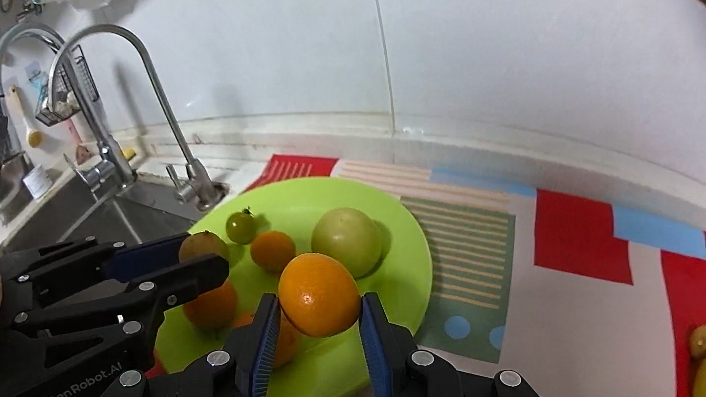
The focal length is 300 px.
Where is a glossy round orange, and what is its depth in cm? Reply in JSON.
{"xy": [319, 295], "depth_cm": 10.9}
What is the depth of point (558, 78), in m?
0.174
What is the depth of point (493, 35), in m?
0.183
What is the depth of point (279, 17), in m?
0.261
